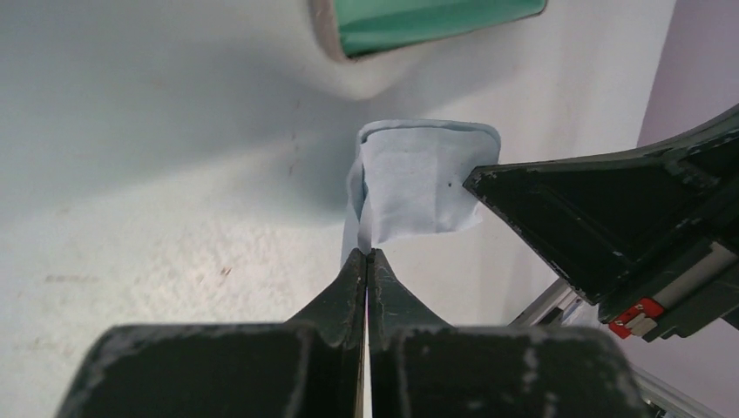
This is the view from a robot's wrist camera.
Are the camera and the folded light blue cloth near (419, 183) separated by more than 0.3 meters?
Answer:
no
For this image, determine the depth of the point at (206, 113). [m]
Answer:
0.147
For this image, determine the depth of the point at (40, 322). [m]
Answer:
0.136
